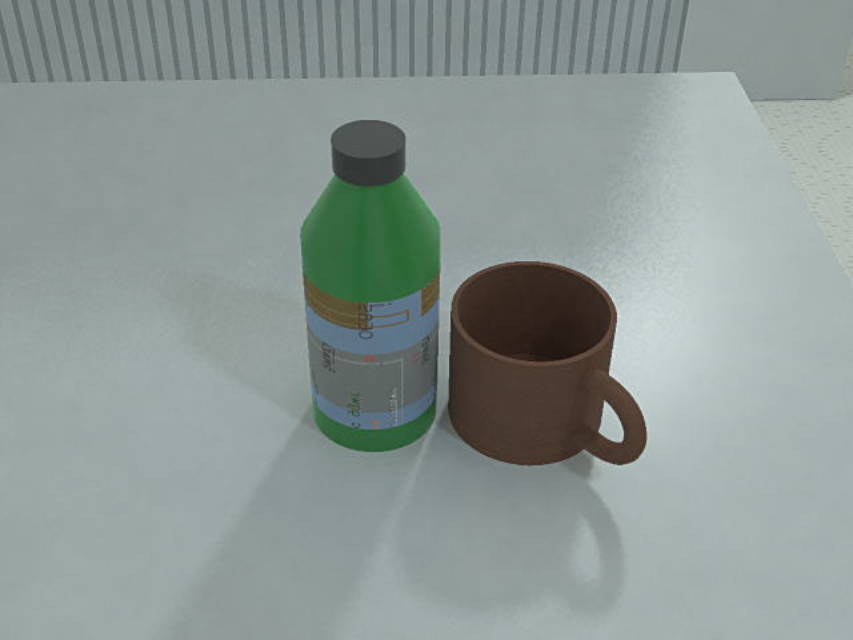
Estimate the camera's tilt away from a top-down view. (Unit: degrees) 50 deg
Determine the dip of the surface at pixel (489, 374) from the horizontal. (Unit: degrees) 90 deg
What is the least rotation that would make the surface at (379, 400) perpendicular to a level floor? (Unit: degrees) 0 deg
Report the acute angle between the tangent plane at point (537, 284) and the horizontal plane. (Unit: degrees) 90 deg
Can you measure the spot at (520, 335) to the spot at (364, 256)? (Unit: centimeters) 13 centimeters
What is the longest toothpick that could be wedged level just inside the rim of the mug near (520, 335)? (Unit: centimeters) 7 centimeters
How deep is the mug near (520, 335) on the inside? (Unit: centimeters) 6 centimeters
